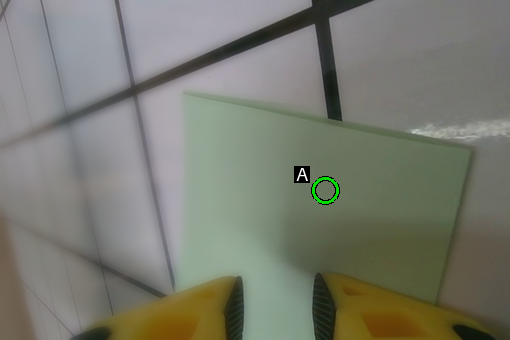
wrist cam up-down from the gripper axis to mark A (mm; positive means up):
28
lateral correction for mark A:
right
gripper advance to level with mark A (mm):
7
